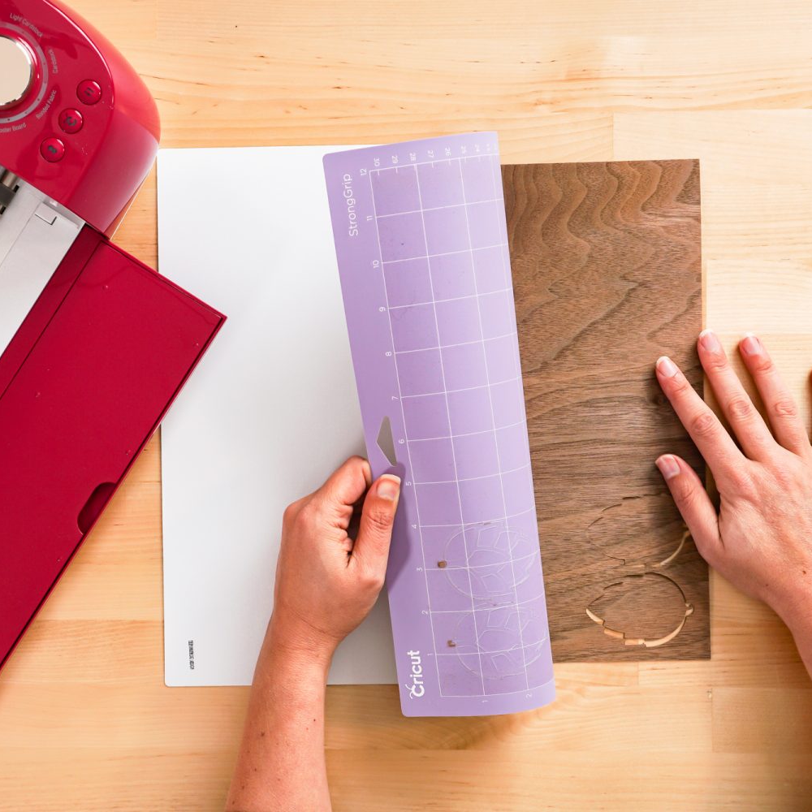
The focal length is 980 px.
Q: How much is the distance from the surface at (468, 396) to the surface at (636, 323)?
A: 5.5 inches.
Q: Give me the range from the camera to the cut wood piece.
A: 24.2 inches.
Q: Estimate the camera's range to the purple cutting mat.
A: 21.7 inches.
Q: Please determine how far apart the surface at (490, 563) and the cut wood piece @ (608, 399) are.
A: 5.4 inches.
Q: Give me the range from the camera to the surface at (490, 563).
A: 22.3 inches.
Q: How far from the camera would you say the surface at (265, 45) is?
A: 23.9 inches.
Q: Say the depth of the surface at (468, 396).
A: 21.6 inches.
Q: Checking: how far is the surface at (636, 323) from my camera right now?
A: 24.2 inches.
